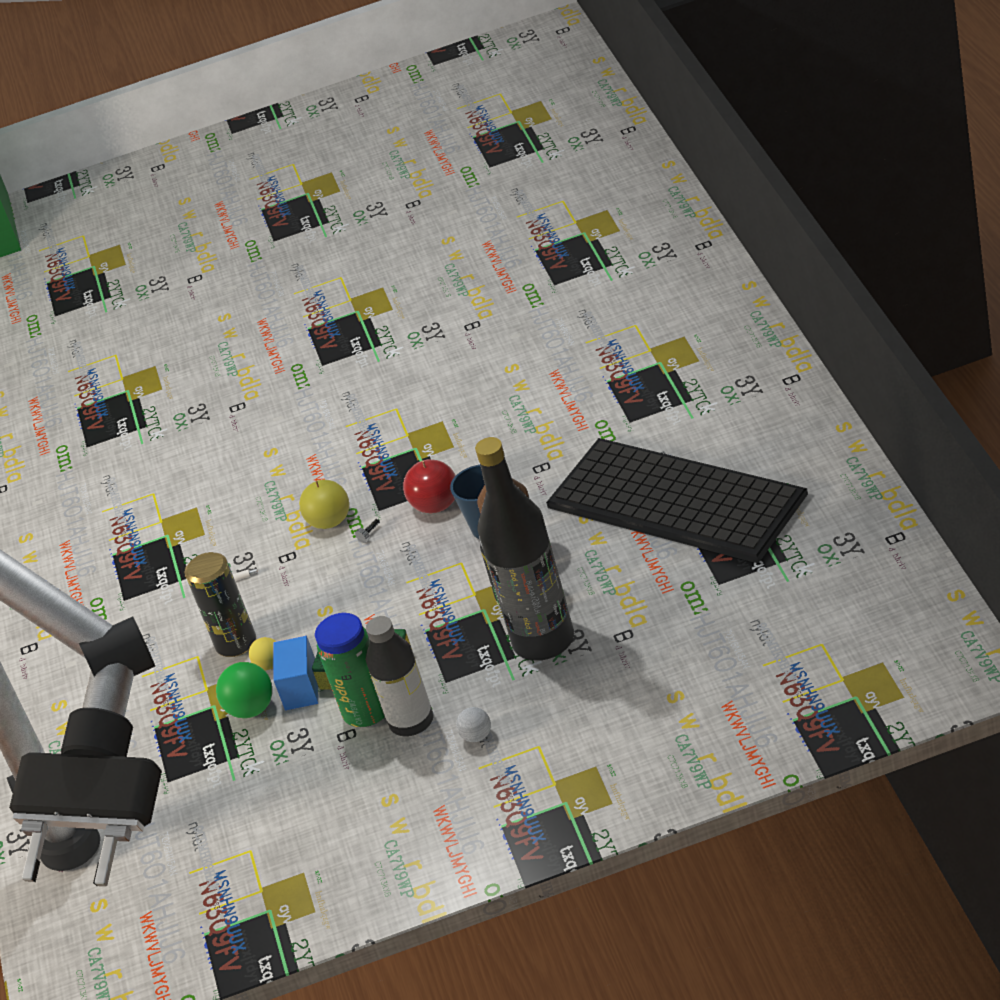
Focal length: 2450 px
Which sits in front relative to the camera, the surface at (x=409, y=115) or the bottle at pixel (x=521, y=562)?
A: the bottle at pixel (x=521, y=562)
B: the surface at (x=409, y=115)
A

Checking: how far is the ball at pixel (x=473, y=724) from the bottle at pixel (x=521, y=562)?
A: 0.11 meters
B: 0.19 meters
B

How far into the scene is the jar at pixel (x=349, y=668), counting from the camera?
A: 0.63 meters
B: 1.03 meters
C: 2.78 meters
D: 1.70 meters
C

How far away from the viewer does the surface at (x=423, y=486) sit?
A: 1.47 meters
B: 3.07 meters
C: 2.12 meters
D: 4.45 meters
B

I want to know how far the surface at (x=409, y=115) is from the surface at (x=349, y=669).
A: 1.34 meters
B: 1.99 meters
A

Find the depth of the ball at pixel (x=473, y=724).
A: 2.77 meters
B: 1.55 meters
A

